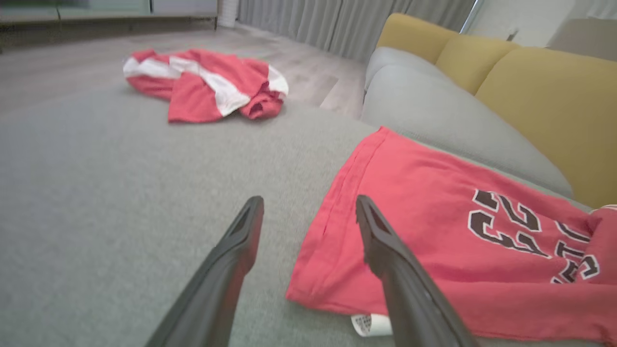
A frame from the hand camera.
[request] With the wrist camera held in place, toward which side should the yellow backrest @ 547,88 be moved to centre it horizontally in the image?
A) left B) right
[reply] A
[request] Horizontal direction for moving the white ribbed cylinder @ 230,16 to the yellow backrest @ 547,88? (left/right)
A) right B) left
[reply] A
[request] Find the yellow backrest @ 547,88 in the image. Is the garment @ 213,83 to the right or left of it?
A) left B) right
[reply] A
[request] If the garment @ 213,83 were slid to the white ribbed cylinder @ 230,16, which way would it move in the image, down or up?
A) up B) down
[reply] A
[request] Ignoring horizontal offset, is the yellow backrest @ 547,88 down or up from the white ribbed cylinder @ 230,16 in the frame?
A) down B) up
[reply] A
[request] which direction in depth does the garment @ 213,83 travel to get to the yellow backrest @ 547,88: farther from the camera or closer to it?
A) closer B) farther
[reply] B
